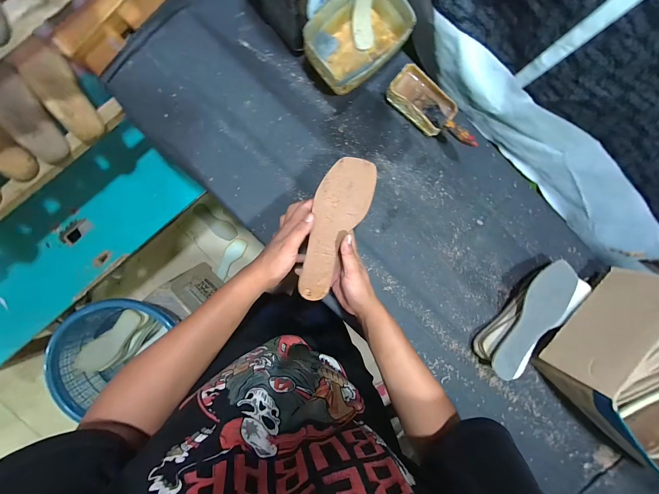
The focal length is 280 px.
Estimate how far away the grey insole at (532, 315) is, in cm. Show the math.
Endpoints: (567, 262), (506, 380)
Real size ≈ 25.7 cm
Apparent size = sqrt((567 - 506)^2 + (380 - 262)^2) = 133 px
Depth = focal length * real size / apparent size = 280 * 25.7 / 133 = 54.1 cm
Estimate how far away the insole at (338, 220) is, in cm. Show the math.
Endpoints: (367, 160), (301, 297)
Real size ≈ 24.7 cm
Apparent size = sqrt((367 - 301)^2 + (297 - 160)^2) = 152 px
Depth = focal length * real size / apparent size = 280 * 24.7 / 152 = 45.5 cm
